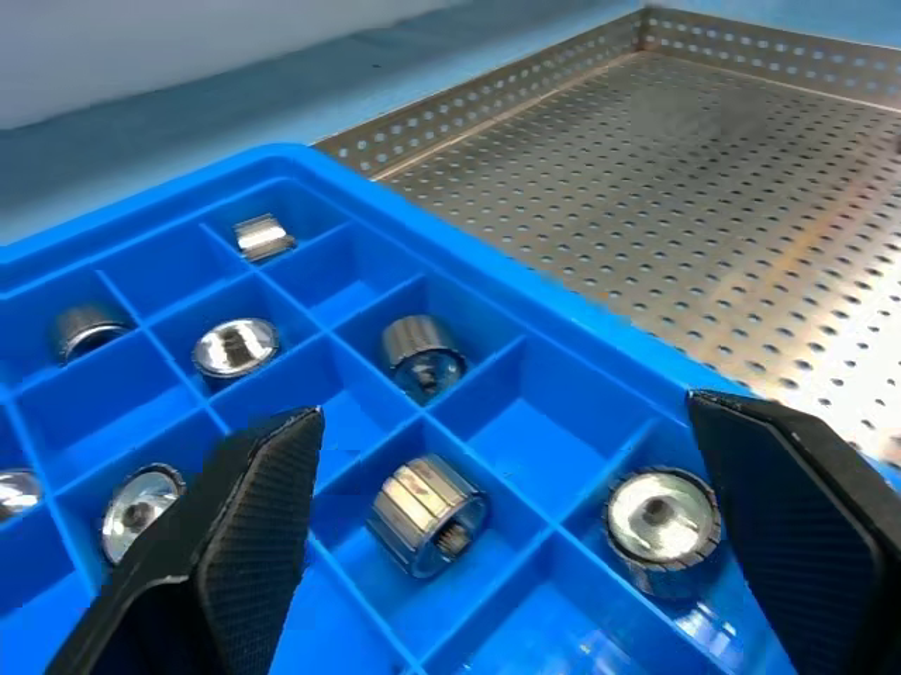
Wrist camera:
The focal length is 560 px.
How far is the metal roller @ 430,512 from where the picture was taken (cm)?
Roughly 16.7 cm from the viewpoint.

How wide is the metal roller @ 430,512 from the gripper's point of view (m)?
0.032 m, roughly.

